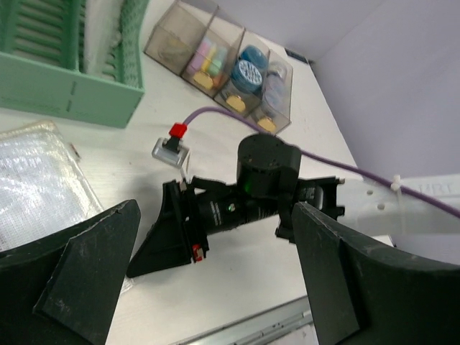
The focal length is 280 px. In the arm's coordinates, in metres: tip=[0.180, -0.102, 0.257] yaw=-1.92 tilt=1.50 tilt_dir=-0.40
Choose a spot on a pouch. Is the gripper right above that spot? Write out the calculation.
Pouch: at (36, 173)
Going straight down, the gripper lands at: (96, 289)
Error right in the image ≈ -0.100 m
Error up in the image ≈ 0.118 m
Image right, in the arm's axes = (cos(yaw), sin(yaw)) = (cos(-1.92), sin(-1.92)) = (-0.342, -0.940)
Image up, in the arm's axes = (-sin(yaw), cos(yaw)) = (0.940, -0.342)
Move = error right × image right + error up × image up = -0.100 × (-0.342, -0.940) + 0.118 × (0.940, -0.342) = (0.145, 0.054) m
Target = tip + move = (0.180, -0.102) + (0.145, 0.054) = (0.325, -0.048) m
Length of the move = √(0.145² + 0.054²) = 0.155 m
Lined up (within 0.02 m)? 0.155 ≥ 0.02, so no
